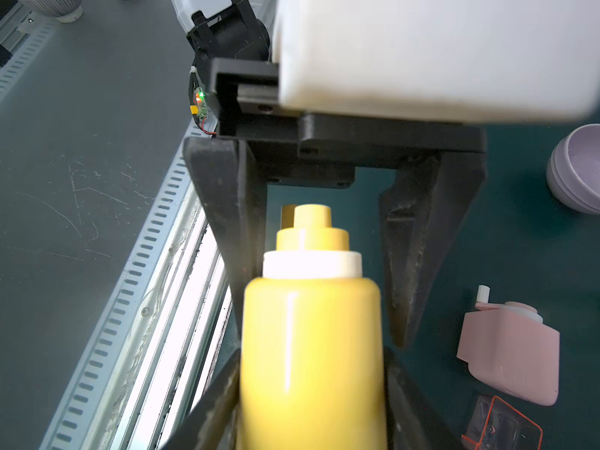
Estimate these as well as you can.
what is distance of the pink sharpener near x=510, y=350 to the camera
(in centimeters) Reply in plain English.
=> From where the picture was taken, the pink sharpener near x=510, y=350 is about 23.3 centimeters away.
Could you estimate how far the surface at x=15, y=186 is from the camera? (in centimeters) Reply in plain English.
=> The distance between the lens and the surface at x=15, y=186 is 38.4 centimeters.
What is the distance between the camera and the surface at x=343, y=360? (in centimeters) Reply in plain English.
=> From the lens, the surface at x=343, y=360 is about 7.6 centimeters away.
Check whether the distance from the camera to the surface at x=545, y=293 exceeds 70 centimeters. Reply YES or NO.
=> NO.
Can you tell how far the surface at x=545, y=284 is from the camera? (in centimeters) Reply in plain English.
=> The camera is separated from the surface at x=545, y=284 by 32.4 centimeters.
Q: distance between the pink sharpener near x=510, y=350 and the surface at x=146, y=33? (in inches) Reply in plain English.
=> A string stretched from the pink sharpener near x=510, y=350 to the surface at x=146, y=33 would measure 28.4 inches.
